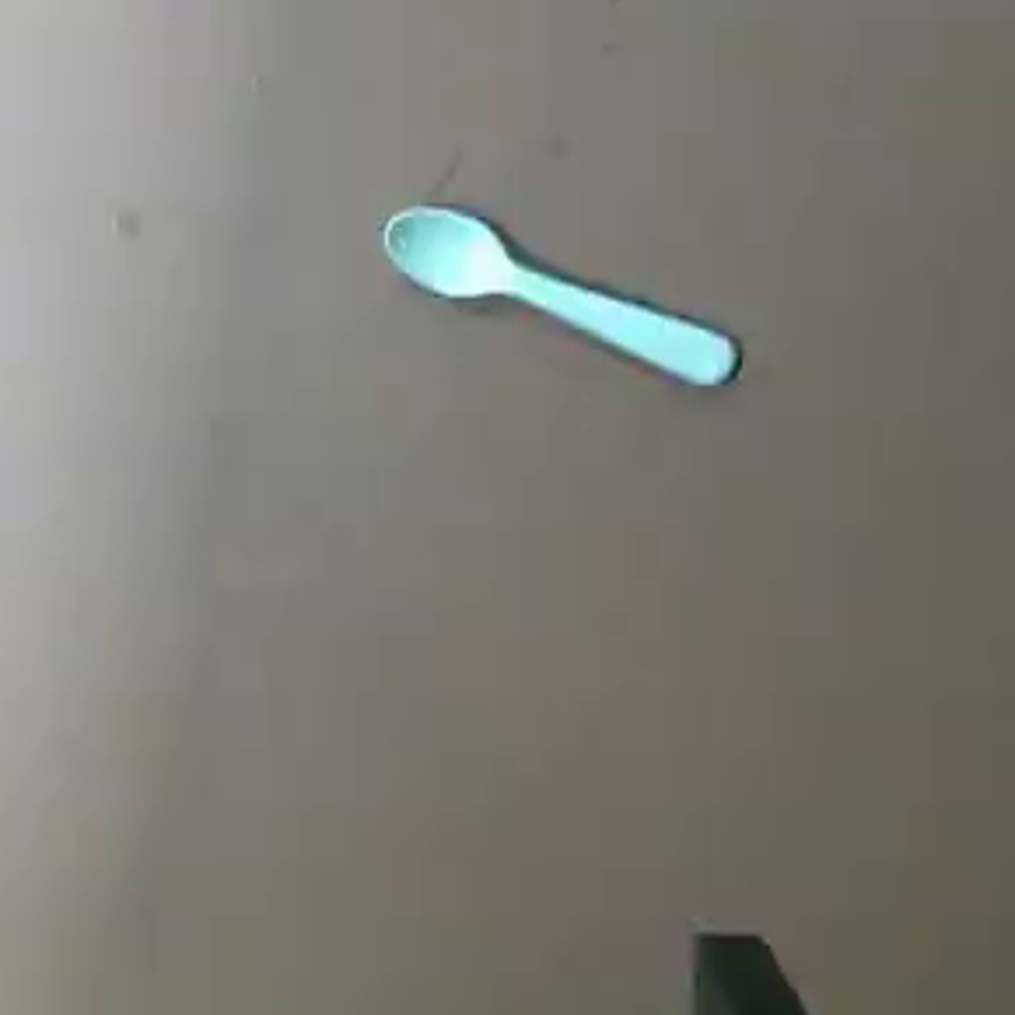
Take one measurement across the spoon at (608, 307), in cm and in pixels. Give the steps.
Physical size ≈ 15.8 cm
Opposite edges: (385, 230), (735, 352)
Size in the image = √((735 - 385)² + (352 - 230)²) = 371 px
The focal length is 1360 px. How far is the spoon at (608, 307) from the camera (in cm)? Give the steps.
Depth = focal length × physical size / size in the image = 1360 × 15.8 / 371 = 57.9 cm
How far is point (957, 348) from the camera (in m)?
0.576
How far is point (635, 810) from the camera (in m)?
0.636
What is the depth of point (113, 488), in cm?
60.8
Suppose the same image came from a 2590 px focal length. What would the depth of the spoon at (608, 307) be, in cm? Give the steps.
Depth = focal length × physical size / size in the image = 2590 × 15.8 / 371 = 110.3 cm
